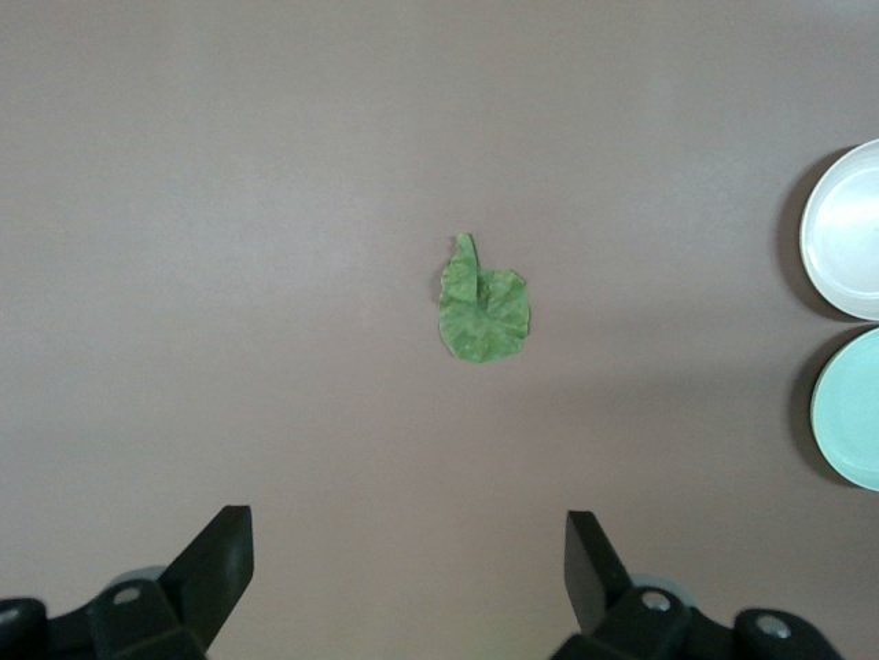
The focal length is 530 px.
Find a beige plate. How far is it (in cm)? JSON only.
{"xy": [852, 227], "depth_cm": 58.8}
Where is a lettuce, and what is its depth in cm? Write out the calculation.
Position in the image: (481, 310)
Endpoints: (440, 298), (528, 298)
Size in the image = 528 - 440 = 88 px
True size ≈ 10.1 cm
Depth = focal length · true size / size in the image = 530 · 10.1 / 88 = 60.8 cm
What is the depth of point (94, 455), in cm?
65.0
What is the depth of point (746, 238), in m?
0.60
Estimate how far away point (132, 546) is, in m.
0.66
